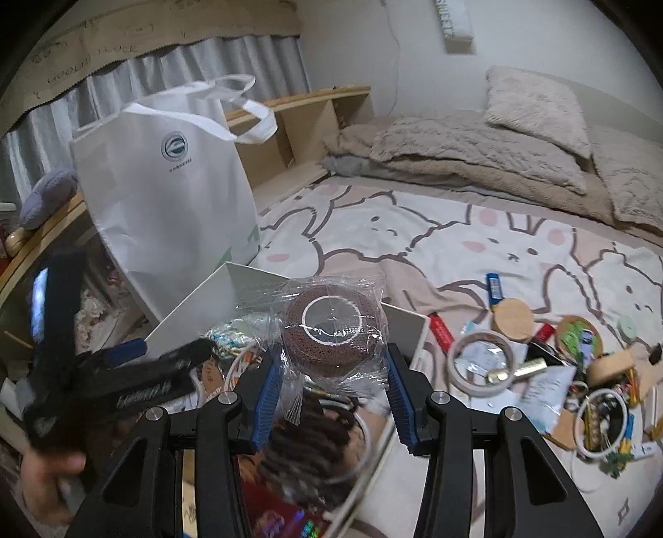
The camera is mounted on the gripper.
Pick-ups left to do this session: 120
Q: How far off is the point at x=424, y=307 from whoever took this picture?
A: 36 centimeters
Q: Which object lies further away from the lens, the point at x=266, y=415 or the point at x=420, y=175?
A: the point at x=420, y=175
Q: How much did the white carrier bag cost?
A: I can't tell what the bag cost from a photo.
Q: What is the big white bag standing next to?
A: It is next to the open white box, at the side of the bed.
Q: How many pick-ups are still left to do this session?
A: 120 pick-ups
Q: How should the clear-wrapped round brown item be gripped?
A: Gently by its sides, without tearing the wrapper.
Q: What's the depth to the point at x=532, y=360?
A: 24 centimeters
